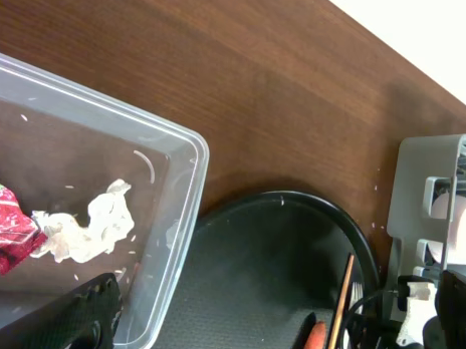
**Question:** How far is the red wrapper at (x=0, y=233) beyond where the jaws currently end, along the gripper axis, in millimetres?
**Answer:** 149 mm

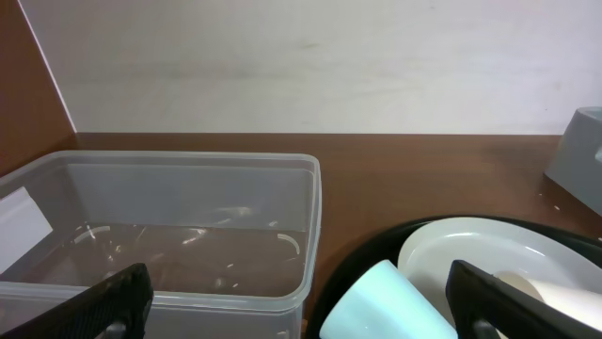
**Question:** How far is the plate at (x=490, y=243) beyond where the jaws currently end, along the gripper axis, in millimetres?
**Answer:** 192 mm

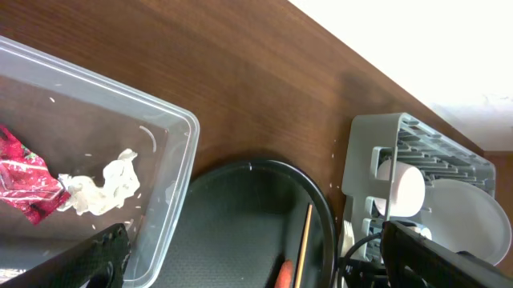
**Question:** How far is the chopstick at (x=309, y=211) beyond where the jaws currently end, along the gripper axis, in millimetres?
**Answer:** 310 mm

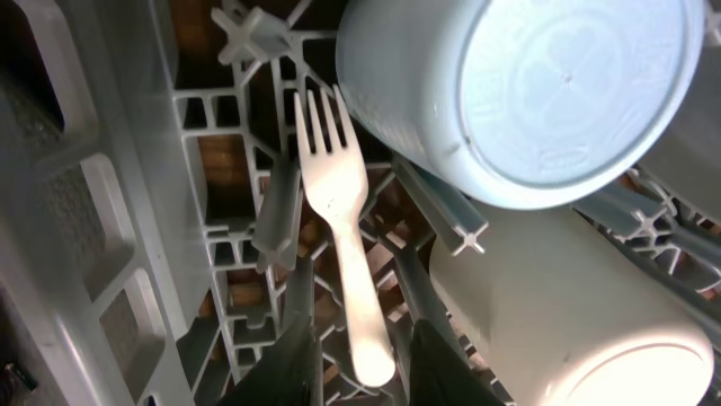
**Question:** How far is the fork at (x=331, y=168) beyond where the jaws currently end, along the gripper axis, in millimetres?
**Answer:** 64 mm

